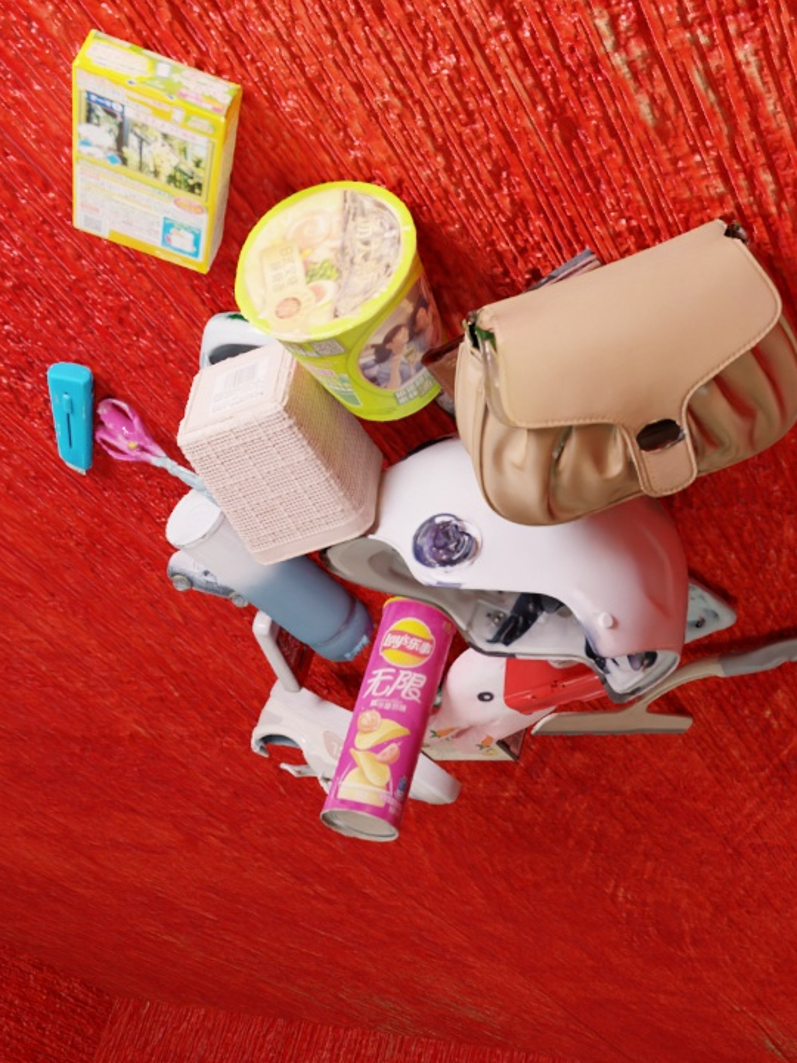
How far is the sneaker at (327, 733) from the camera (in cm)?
138.3
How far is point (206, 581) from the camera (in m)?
1.21
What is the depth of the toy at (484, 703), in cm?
126.7
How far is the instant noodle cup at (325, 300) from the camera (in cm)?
82.6
